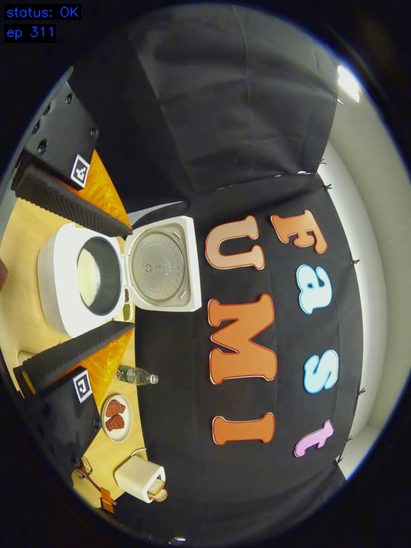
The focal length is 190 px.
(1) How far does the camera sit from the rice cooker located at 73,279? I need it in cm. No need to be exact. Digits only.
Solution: 27
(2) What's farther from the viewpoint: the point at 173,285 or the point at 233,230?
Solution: point at 233,230
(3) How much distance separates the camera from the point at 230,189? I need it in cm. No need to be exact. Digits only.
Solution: 103
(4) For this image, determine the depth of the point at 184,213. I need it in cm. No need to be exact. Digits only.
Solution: 107
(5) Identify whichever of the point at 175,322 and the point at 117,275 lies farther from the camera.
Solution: point at 175,322
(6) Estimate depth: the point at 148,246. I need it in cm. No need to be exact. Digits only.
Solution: 48
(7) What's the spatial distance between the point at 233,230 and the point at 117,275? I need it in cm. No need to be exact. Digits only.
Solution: 69
